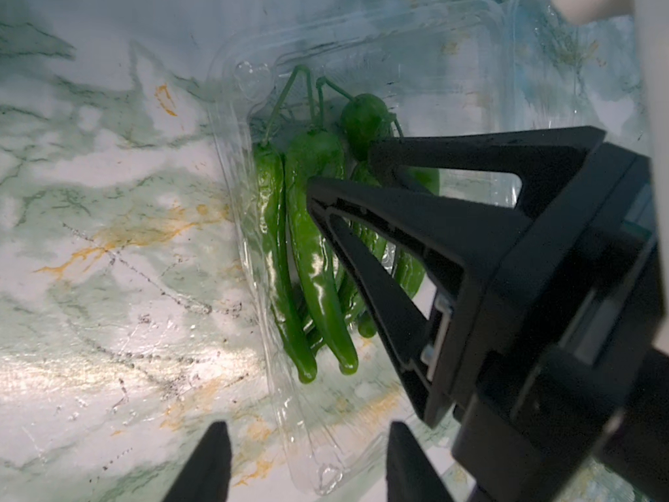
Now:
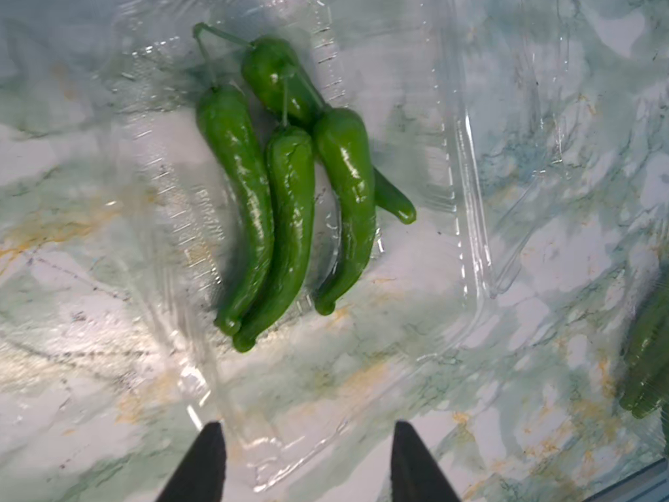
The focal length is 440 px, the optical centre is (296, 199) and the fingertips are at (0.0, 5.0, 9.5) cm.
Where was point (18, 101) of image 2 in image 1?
[129, 113]
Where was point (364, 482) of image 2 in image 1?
out of view
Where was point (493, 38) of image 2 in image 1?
[519, 106]
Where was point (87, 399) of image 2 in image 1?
[138, 401]
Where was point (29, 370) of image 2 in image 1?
[93, 366]
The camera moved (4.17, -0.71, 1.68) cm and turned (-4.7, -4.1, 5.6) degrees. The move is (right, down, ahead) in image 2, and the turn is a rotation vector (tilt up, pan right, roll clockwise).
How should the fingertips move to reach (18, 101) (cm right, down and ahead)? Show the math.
In image 1: (129, 113)
Lens distortion: small
Without the rotation = (129, 113) rotated by (4.7, 4.1, -5.6) degrees = (152, 93)
Disparity in x = 152 − 18 = 134 px
Pixels from centre = 152 − 296 = -144 px
Depth = (focal length × move right − pixels from centre × move ahead) ÷ disparity = (440 × 4.17 − (-144) × 1.68) ÷ 134 = (1834.8 − (-241.92)) ÷ 134 = 2076.72 ÷ 134 = 15.5 cm
Right of the camera ≈ -9.9 cm
Down from the camera ≈ -3.2 cm
From the fingertips = (right, down, depth) − fingertips = (-9.9, -3.2, 15.5) − (0.0, 5.0, 9.5) = (-9.9, -8.2, 6.0) cm
Between the fingers? no
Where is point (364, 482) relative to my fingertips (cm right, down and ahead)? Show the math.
In image 1: out of view, so can't triangulate
Depth by eye ≈ 27.9 cm
Right of the camera ≈ 4.3 cm
Down from the camera ≈ 16.8 cm
From the fingertips = (right, down, depth) − fingertips = (4.3, 16.8, 27.9) − (0.0, 5.0, 9.5) = (4.3, 11.8, 18.4) cm
Between the fingers? no
